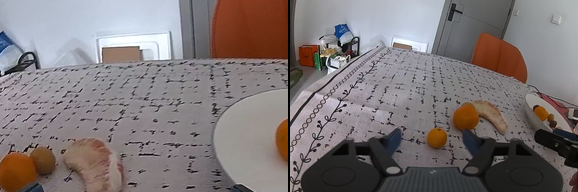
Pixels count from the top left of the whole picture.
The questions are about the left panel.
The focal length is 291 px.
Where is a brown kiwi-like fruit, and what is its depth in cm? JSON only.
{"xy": [43, 160], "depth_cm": 26.1}
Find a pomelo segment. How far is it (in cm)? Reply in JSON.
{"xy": [97, 170], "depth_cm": 24.4}
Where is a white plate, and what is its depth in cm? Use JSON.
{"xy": [243, 116], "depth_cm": 26.2}
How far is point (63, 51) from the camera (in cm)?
188.4
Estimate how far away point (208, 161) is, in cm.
25.5
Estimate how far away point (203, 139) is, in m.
0.29
